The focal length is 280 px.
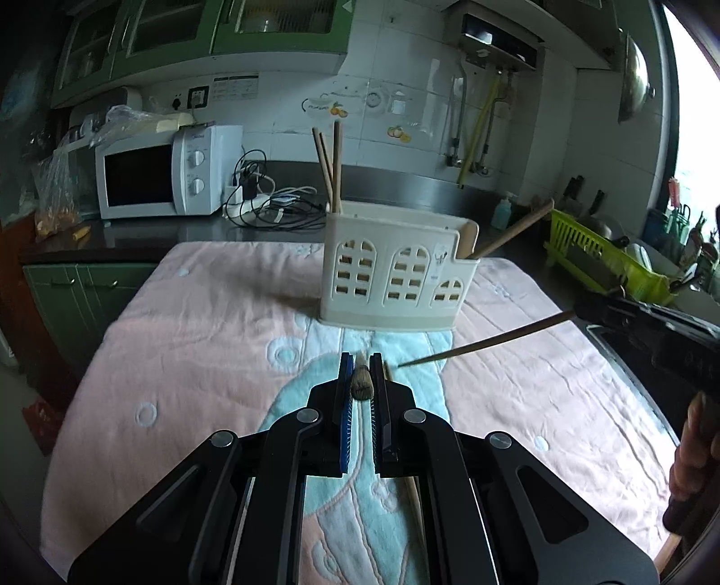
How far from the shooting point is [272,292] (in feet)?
1.268

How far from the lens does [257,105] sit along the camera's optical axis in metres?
0.784

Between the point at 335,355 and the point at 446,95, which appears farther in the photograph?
the point at 446,95

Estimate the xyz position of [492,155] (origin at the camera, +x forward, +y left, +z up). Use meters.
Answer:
(1.010, -0.566, 0.589)

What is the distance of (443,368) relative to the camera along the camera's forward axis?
31.1 cm

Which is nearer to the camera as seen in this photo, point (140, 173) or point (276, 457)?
point (276, 457)

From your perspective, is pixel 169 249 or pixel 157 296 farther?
pixel 169 249

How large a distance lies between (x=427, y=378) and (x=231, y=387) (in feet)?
0.684

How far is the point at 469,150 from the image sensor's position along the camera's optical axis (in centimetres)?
99.1

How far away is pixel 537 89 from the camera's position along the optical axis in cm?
73.8

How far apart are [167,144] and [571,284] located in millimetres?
1173

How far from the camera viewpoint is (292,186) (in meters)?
0.961

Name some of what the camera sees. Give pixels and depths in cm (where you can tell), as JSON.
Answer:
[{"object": "lime green dish rack", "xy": [603, 257]}, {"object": "cream plastic utensil holder", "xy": [392, 275], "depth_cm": 31.5}]

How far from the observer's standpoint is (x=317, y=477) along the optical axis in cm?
18.4

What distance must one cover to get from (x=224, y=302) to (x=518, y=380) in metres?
0.403

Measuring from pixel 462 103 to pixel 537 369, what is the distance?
3.441 ft

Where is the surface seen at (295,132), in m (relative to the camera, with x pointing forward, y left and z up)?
(0.875, 0.244, 0.580)

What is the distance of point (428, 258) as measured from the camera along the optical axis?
0.308 metres
